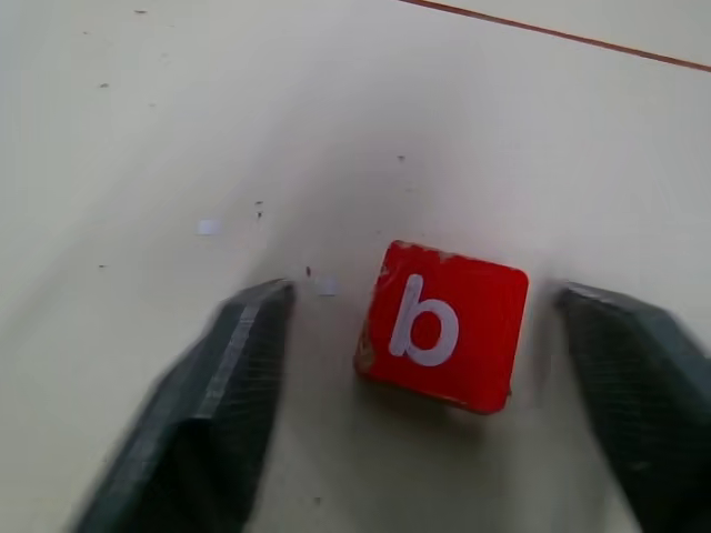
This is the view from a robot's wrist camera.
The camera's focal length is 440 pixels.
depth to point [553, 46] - 13.7cm
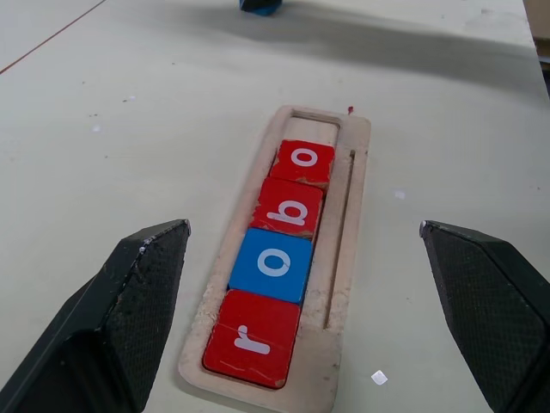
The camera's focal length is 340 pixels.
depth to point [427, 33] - 28.9cm
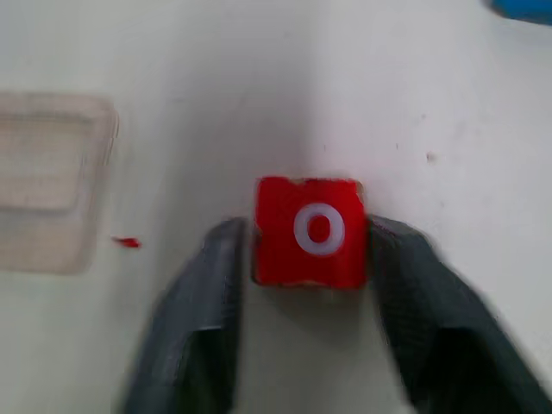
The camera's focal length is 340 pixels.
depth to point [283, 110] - 11.5cm
